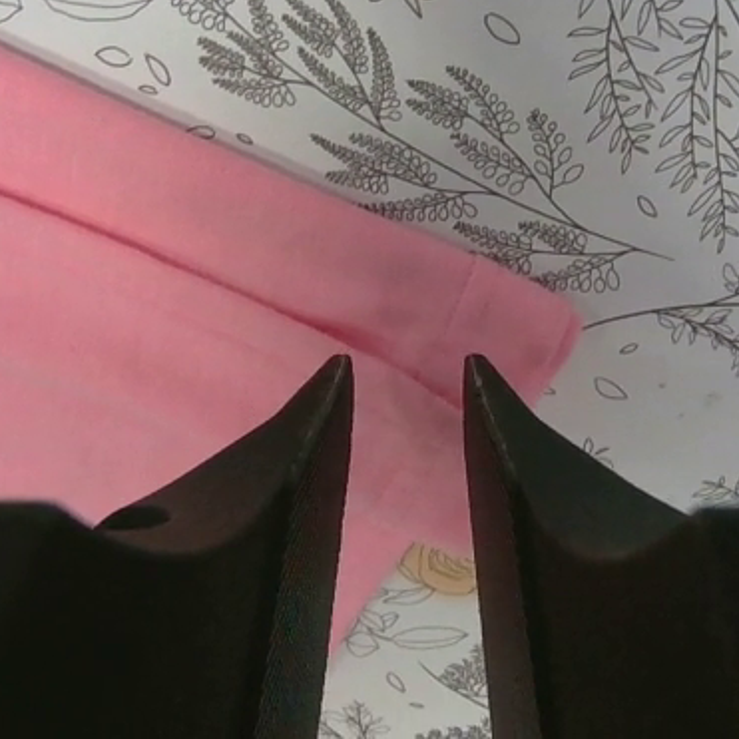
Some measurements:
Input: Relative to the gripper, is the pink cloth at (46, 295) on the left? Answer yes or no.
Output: yes
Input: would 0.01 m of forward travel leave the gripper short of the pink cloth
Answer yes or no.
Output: yes
